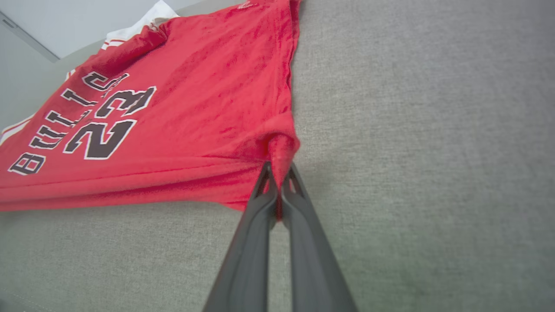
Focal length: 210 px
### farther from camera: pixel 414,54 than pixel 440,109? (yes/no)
Yes.

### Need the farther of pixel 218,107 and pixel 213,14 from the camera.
Pixel 213,14.

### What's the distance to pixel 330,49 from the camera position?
7.3 inches.

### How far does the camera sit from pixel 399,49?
6.6 inches.

